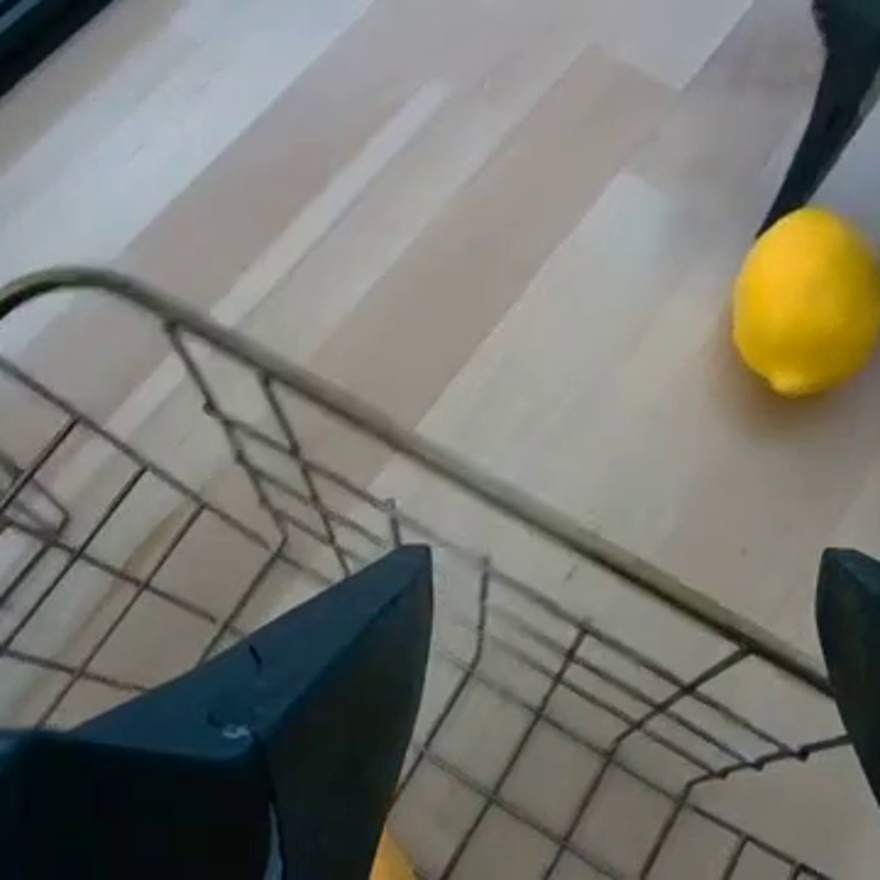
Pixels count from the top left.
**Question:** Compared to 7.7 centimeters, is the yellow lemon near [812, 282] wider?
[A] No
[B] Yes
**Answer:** A

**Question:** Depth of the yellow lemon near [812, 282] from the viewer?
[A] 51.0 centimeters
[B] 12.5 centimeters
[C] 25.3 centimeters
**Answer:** C

